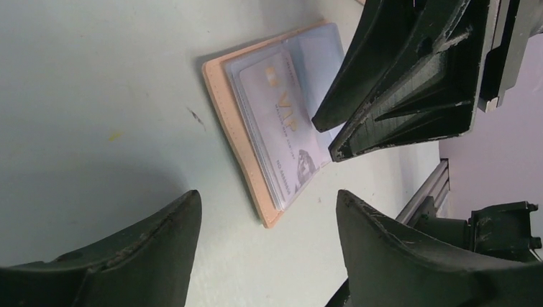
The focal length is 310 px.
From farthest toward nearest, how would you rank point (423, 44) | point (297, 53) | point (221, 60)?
point (297, 53)
point (221, 60)
point (423, 44)

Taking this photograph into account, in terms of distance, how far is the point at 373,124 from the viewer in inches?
7.05

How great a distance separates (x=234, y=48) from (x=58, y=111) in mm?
102

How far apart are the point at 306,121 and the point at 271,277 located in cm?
11.0

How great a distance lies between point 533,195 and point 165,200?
0.762 meters

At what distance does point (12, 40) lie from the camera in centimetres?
10.1

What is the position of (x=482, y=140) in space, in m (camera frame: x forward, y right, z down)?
(0.658, 0.451, -0.028)

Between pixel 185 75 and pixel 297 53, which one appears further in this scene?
pixel 297 53

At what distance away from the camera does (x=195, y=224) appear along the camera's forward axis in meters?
0.134

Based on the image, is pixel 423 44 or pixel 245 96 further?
pixel 245 96

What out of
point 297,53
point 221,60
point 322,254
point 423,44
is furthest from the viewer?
point 322,254

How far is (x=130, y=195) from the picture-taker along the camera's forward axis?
0.130 m

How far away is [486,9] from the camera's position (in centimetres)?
13.1

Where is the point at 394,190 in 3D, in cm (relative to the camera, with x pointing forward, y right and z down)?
(40.8, 16.3, 5.0)

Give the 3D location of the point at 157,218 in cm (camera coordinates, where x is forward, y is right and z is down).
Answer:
(10.6, -4.0, 2.2)

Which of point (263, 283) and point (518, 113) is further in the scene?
point (518, 113)

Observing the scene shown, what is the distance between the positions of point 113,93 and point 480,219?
46.0cm

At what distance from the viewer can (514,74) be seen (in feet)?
0.531

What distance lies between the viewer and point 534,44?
1.888 ft

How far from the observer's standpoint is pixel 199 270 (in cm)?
15.6

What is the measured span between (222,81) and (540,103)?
68.7cm

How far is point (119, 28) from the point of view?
129 millimetres

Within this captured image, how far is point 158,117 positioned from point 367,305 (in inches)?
4.51
